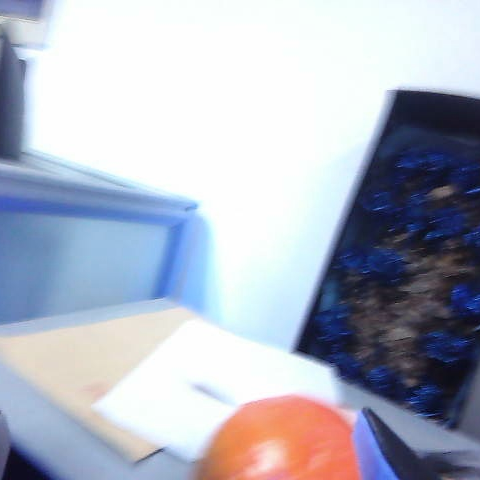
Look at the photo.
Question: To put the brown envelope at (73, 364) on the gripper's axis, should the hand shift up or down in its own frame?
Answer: In the gripper frame, the vertical direction toward the brown envelope at (73, 364) is down.

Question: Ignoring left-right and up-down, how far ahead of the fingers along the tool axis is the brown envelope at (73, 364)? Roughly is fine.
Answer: The forward offset of the brown envelope at (73, 364) from the gripper's fingertips along the approach axis is 15cm.

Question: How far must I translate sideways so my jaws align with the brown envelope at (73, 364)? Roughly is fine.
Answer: Laterally, the brown envelope at (73, 364) lies away from the gripper tips by 10cm left.

